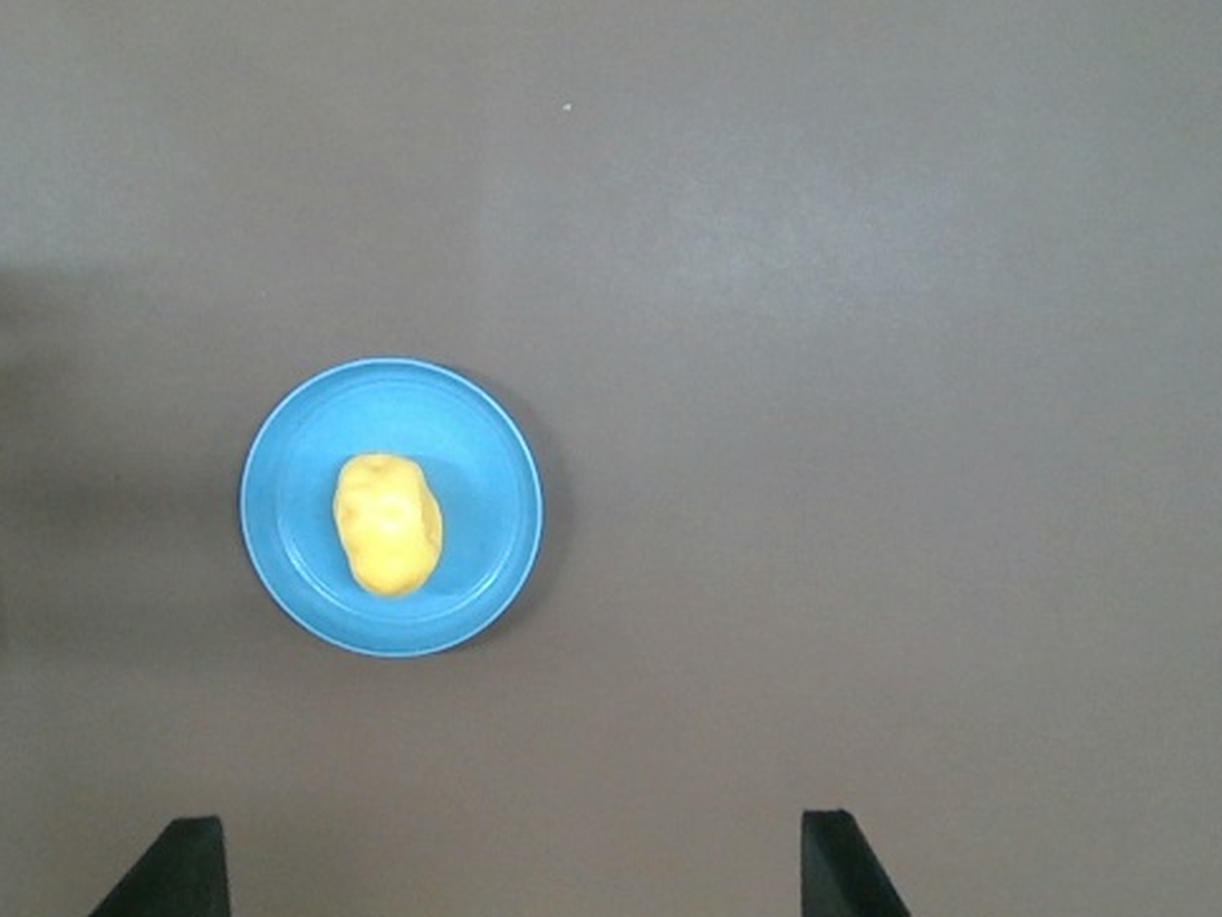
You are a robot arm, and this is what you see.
### Find the distance between the plate at pixel (412, 407) and the camera. Roughly is fine.
Roughly 65 cm.

### What's the minimum gripper opening that fits around the plate at pixel (412, 407)? Roughly is fine.
Close to 20 cm.

